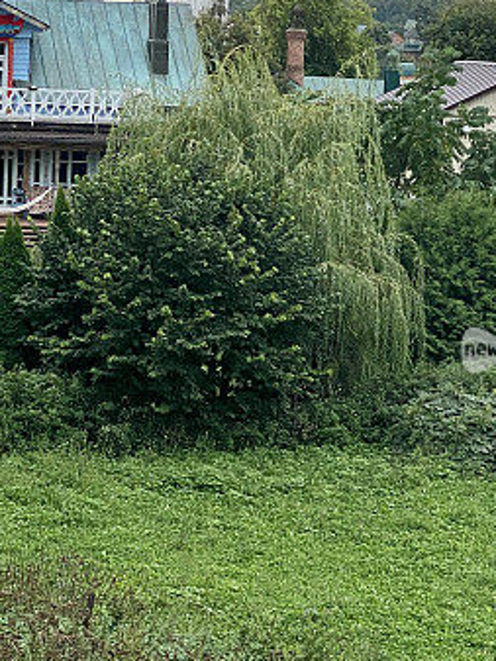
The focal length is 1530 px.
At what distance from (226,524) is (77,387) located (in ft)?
12.1

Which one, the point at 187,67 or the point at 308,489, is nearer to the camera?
the point at 308,489

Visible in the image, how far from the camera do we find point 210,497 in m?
15.1

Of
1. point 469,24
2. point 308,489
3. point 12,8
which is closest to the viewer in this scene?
point 308,489

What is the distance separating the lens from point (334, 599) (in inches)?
463

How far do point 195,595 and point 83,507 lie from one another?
283 centimetres

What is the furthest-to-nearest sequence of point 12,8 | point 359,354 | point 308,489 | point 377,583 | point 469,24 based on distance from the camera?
point 469,24 → point 12,8 → point 359,354 → point 308,489 → point 377,583

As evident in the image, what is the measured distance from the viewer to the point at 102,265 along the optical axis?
1735 cm

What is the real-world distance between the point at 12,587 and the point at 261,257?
775cm

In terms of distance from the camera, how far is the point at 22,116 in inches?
1374

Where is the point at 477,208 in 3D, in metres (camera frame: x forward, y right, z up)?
(21.40, 3.19, 1.69)

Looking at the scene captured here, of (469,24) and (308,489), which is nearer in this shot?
(308,489)

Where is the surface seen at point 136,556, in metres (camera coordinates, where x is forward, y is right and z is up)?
(12.77, -0.94, -1.89)

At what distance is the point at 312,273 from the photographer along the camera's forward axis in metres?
18.1

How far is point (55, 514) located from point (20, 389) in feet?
10.8

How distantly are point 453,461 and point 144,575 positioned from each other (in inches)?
228

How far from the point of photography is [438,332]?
20642 millimetres

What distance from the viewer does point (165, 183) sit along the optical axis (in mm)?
17771

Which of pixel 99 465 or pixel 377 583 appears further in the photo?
pixel 99 465

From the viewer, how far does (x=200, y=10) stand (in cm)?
7028

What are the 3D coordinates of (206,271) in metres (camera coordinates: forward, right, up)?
(17.22, -0.46, 0.66)

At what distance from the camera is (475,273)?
20.8 metres

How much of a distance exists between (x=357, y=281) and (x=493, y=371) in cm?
236
